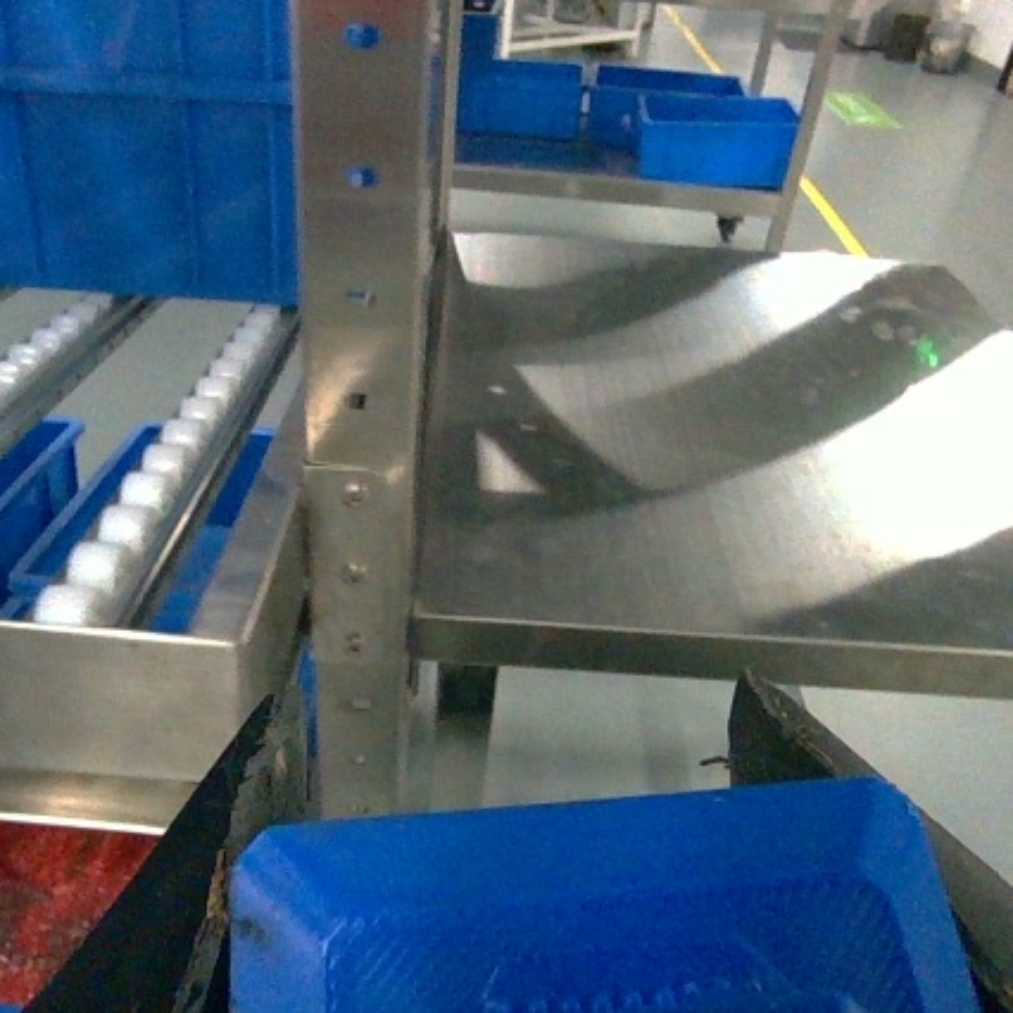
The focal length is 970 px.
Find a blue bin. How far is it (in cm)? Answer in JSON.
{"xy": [759, 919], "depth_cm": 6.7}
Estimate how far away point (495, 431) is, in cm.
71.6
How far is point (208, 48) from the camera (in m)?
0.681
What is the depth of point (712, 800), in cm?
7.3
